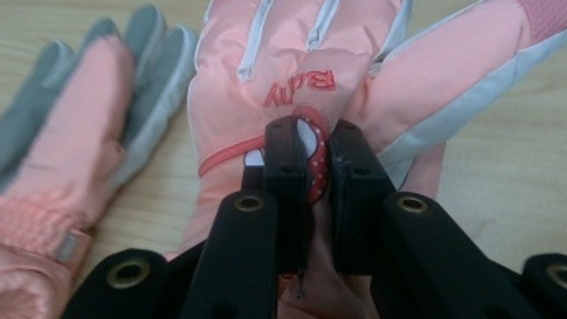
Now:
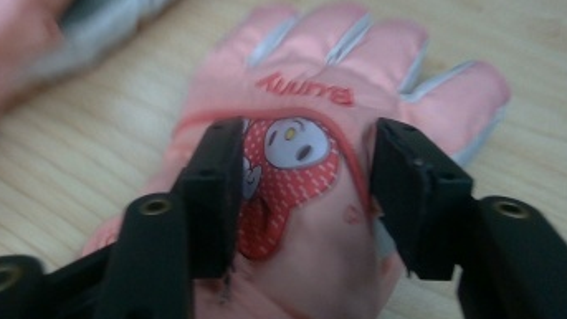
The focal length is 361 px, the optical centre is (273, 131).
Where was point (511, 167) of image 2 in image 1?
[467, 129]
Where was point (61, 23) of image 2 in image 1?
[123, 144]
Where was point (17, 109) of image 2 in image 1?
[110, 210]
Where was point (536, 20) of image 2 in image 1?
[454, 8]
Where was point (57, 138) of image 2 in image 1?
[143, 220]
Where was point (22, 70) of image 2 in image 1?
[110, 183]
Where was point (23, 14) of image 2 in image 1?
[104, 147]
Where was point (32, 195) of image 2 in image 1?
hidden
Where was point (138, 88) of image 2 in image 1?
[183, 167]
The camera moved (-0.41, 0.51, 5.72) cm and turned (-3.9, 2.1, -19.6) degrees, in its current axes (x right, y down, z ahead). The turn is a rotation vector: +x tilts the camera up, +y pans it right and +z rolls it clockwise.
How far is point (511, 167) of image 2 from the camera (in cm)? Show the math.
Match in image 1: (467, 129)
Lens distortion: small
With the camera's turn undone = (467, 129) rotated by (3.9, -2.1, 19.6) degrees = (444, 167)
Parallax in x = 444 - 511 = -67 px
Pixels from centre = 444 - 273 = 171 px
Depth = (focal length · move right - pixels from centre · move ahead) / parallax = (361 · (-0.41) - 171 · 5.72) / (-67) = (-148.01 - 978.12) / (-67) = -1126.13 / (-67) = 16.8 cm
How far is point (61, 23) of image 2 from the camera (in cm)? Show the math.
Match in image 1: (123, 144)
Lens distortion: small
With the camera's turn undone = (123, 144) rotated by (3.9, -2.1, 19.6) degrees = (115, 65)
Parallax in x = 115 - 61 = 54 px
Pixels from centre = 115 - 273 = -158 px
Depth = (focal length · move right - pixels from centre · move ahead) / parallax = (361 · (-0.41) - (-158) · 5.72) / 54 = (-148.01 - (-903.76)) / 54 = 755.75 / 54 = 14.0 cm
